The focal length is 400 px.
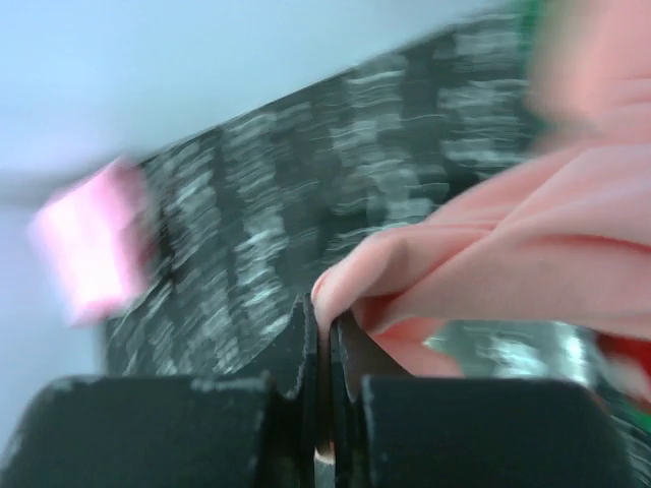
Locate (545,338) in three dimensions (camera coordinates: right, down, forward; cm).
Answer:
(20.5, 8.5, 37.4)

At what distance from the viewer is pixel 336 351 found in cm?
9.0

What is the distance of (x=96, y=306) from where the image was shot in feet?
2.355

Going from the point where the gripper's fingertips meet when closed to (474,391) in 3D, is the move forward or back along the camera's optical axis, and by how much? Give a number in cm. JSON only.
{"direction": "back", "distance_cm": 11.6}

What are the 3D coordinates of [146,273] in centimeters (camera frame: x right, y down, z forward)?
(-33.5, 4.7, 72.8)

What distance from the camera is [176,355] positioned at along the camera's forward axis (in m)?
0.697

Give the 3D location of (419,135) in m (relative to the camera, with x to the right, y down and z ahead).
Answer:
(0.098, -0.123, 0.434)

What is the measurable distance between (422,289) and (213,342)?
56.1 centimetres

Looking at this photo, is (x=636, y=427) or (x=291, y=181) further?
(x=291, y=181)

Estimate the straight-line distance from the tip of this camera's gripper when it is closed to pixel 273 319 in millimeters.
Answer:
431

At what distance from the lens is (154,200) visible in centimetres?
70.9

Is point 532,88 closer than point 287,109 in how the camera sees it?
Yes

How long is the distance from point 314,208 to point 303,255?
64mm

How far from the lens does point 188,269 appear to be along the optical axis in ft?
2.177

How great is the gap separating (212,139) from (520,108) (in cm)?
43.8

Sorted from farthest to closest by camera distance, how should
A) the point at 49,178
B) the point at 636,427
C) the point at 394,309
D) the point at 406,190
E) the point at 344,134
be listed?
1. the point at 49,178
2. the point at 344,134
3. the point at 406,190
4. the point at 636,427
5. the point at 394,309

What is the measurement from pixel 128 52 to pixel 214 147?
0.226 m

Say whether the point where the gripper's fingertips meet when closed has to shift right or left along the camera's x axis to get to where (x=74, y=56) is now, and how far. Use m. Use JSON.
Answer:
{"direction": "left", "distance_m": 0.247}

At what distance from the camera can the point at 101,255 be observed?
2.281 ft

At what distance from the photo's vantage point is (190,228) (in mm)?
654

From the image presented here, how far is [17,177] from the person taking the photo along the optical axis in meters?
0.714

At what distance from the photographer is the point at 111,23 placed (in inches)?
13.61

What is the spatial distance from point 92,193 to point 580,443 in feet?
2.635

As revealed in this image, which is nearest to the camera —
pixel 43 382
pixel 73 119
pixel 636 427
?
pixel 636 427

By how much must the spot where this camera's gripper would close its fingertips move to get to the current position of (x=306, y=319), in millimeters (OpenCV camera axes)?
(-5, 1, -37)

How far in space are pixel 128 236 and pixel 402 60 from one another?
552 mm

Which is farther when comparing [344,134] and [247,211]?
[247,211]
